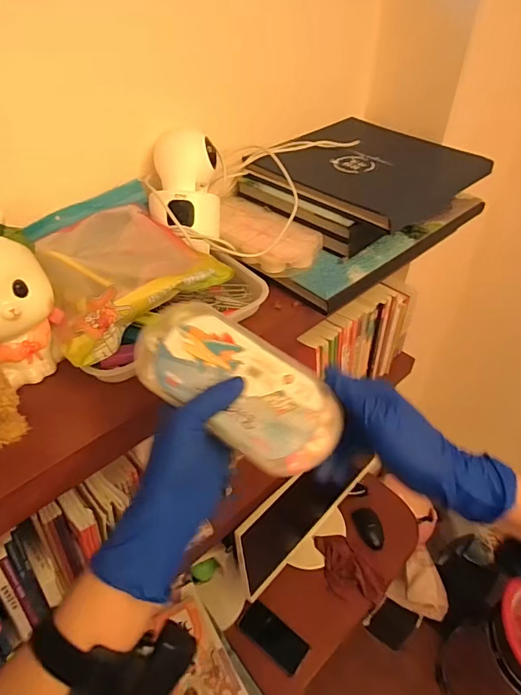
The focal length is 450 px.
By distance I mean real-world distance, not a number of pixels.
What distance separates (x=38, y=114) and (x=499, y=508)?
66.9 cm

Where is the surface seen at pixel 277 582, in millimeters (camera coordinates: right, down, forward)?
(40, 549, 1045)

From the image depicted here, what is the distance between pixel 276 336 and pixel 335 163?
0.271m

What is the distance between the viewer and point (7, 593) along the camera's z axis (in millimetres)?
496

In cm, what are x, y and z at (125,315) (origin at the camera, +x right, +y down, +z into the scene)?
(-12.7, -3.0, 42.2)

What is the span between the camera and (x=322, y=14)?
66.4 cm

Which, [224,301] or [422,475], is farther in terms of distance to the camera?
[224,301]

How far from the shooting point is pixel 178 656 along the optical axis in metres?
0.335

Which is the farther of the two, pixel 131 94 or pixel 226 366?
pixel 131 94

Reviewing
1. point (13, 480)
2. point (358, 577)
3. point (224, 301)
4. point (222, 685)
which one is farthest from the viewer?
point (358, 577)

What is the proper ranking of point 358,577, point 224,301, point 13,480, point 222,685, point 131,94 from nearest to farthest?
point 13,480 → point 224,301 → point 131,94 → point 222,685 → point 358,577

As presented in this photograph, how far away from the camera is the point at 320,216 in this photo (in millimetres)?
560

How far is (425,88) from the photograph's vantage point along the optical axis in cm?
68.1

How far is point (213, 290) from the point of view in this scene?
55.7 centimetres

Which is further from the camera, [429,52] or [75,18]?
[429,52]

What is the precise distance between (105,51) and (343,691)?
1.894 meters

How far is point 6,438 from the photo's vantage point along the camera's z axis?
1.303 feet

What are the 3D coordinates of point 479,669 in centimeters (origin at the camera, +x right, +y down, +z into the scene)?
(73.1, 107.4, 148.7)

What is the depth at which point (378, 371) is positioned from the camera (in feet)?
2.983

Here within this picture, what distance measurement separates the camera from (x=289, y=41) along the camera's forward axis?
684mm

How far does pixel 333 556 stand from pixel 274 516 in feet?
0.628

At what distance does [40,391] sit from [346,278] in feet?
1.195

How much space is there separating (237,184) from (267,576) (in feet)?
2.841
